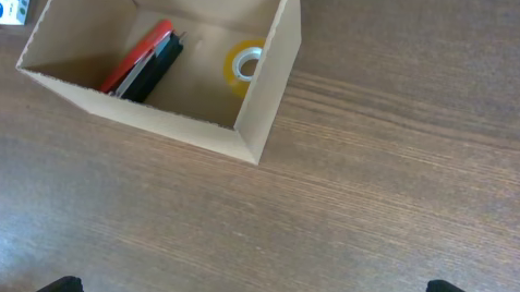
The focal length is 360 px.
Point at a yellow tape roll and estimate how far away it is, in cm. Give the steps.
Pixel: (244, 52)
Edges: (231, 88), (249, 40)
Size in pixels = sqrt((249 - 231)**2 + (88 - 40)**2) = 51 px
Actual size ~ 5.3 cm
Distance from the camera = focal length * actual size / size in pixels = 360 * 5.3 / 51 = 37.4 cm
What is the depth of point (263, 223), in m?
0.324
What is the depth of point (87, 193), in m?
0.357
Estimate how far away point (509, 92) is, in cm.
31.7
